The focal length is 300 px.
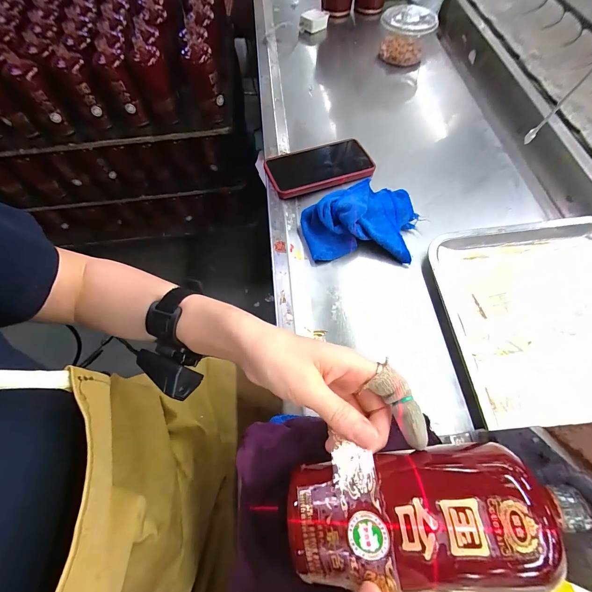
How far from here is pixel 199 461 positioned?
1.253ft

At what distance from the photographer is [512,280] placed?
396 millimetres

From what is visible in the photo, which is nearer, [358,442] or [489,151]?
[358,442]

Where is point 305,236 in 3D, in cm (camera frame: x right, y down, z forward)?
(1.3, -8.6, 44.0)

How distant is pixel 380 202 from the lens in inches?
17.11

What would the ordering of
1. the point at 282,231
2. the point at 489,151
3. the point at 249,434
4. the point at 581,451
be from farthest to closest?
the point at 489,151 > the point at 282,231 > the point at 249,434 > the point at 581,451

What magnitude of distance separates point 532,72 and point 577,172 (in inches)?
11.66

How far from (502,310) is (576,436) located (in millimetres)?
197

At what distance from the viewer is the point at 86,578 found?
0.476 feet

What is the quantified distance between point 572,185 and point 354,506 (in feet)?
1.865

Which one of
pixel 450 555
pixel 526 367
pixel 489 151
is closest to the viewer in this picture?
pixel 450 555

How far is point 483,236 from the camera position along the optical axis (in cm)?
41.4

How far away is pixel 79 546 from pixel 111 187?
1.135 metres

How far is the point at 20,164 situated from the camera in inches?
36.81

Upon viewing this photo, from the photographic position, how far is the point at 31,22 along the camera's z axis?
782 mm

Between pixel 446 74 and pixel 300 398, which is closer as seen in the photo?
pixel 300 398

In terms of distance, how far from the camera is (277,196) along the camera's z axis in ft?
1.556

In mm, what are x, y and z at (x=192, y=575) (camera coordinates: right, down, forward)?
(-112, 304, 330)

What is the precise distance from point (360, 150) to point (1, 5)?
110.2cm

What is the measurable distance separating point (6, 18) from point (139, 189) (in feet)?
1.706

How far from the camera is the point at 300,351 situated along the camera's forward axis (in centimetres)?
23.3

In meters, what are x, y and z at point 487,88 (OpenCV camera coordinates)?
(0.410, -0.446, 0.653)
